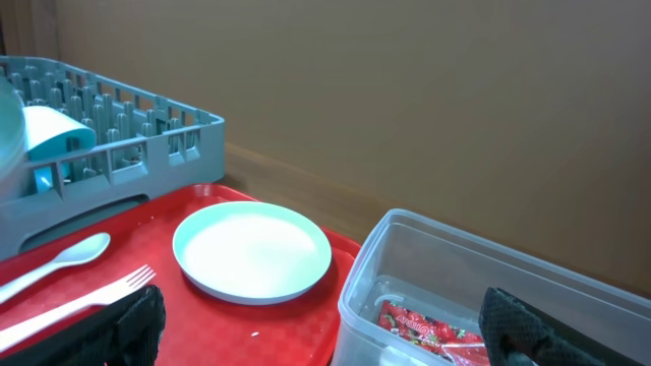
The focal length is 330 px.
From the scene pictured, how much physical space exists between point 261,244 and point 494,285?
0.268m

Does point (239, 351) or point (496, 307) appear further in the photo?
point (239, 351)

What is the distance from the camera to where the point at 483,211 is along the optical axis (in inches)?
21.99

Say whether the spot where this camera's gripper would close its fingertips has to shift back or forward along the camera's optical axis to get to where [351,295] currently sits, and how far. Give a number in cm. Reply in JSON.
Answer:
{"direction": "forward", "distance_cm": 13.5}

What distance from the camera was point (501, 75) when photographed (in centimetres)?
48.6

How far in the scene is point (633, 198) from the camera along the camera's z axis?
1.535 ft

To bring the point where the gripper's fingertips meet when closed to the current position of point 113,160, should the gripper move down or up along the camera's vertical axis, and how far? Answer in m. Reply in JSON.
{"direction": "up", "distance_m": 0.060}

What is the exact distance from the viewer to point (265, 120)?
680mm

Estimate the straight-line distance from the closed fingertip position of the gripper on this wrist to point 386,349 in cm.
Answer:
13.2

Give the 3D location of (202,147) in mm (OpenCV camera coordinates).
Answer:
(-183, -52, 505)

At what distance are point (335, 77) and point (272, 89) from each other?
0.136 m

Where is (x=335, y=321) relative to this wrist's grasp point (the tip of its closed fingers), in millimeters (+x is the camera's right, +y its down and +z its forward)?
(13, 107, 239)

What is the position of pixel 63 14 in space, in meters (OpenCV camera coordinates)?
(-0.656, -0.423, 0.828)

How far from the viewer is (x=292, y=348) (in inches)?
11.66

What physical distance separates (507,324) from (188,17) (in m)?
0.777

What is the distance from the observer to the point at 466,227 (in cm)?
57.9

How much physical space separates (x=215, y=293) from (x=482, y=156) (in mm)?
447

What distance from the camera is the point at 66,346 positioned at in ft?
0.200

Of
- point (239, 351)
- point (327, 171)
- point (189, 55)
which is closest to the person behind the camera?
point (239, 351)

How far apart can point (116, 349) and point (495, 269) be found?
1.128 feet

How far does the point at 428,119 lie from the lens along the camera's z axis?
0.549 metres

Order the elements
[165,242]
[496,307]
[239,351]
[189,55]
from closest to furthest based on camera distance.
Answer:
1. [496,307]
2. [239,351]
3. [165,242]
4. [189,55]

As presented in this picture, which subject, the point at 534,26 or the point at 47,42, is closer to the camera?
the point at 534,26

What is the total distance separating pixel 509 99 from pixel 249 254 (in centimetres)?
43.5

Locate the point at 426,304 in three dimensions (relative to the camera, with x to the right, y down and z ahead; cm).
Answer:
(11.7, 13.8, 36.9)

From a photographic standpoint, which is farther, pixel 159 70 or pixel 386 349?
pixel 159 70

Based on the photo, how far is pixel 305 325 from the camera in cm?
32.1
